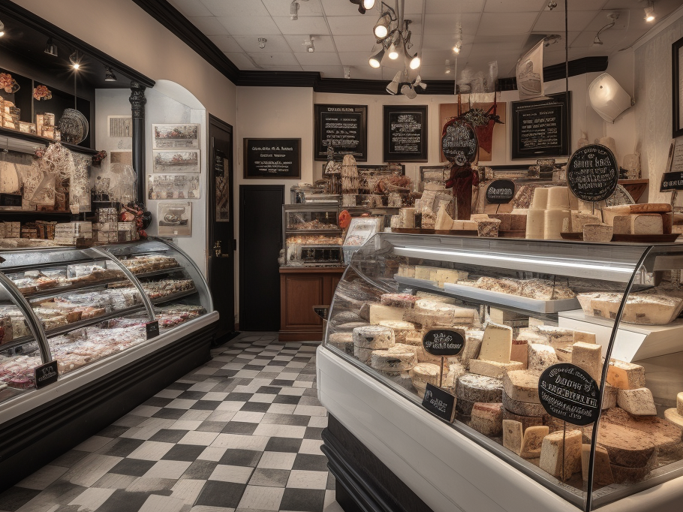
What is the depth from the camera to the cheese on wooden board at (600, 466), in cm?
124.0
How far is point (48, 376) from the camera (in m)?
2.895
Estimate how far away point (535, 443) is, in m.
1.386
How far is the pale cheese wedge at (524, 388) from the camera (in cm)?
150.9
